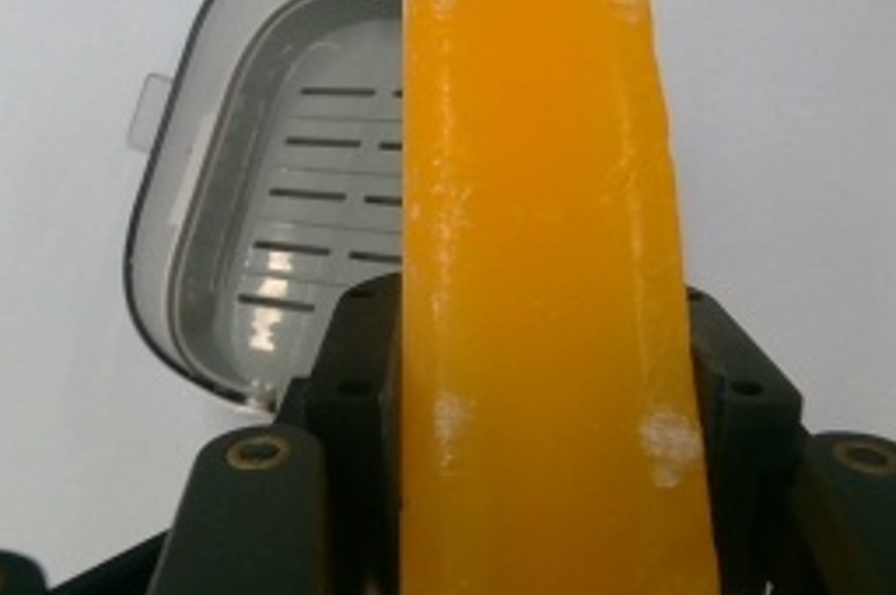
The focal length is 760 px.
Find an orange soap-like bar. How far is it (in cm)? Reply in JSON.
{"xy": [558, 558], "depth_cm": 8.1}
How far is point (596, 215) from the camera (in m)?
0.092
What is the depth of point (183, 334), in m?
0.200
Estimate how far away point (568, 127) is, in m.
0.096
